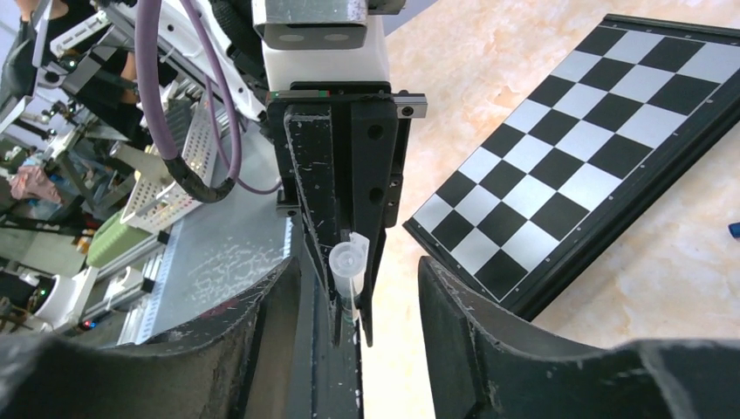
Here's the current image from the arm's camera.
Q: How far does the arm still need to advance before the fingertips are even with the chessboard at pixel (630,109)? Report lengths in centimeters. Format: JSON
A: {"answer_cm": 20.3}
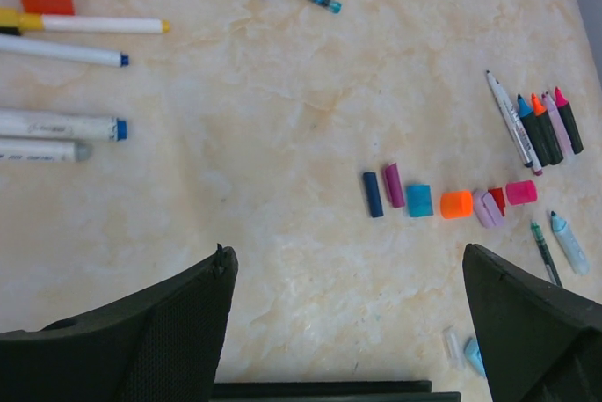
Q: How far does the arm still need to advance before the fingertips are even with the green pen? Report lengths in centimeters. Format: JSON
A: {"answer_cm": 20.8}
